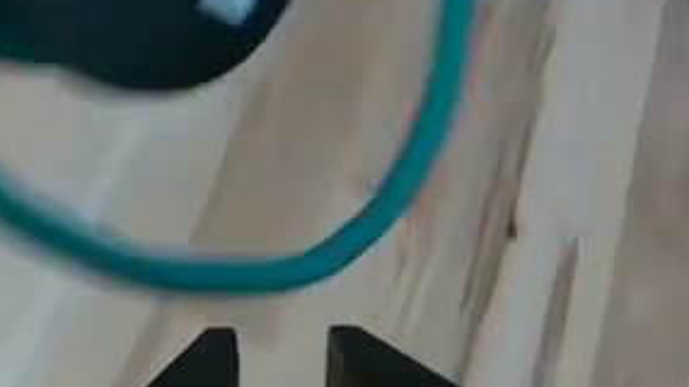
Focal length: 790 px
**Which would the camera see as farther away: pixel (673, 235) or pixel (126, 366)?**
Pixel (673, 235).

**Which of pixel (240, 206) and pixel (612, 255) is the camera farther from?**
Pixel (612, 255).

**Give me the range from the camera to pixel (291, 201).**
34.5 cm.

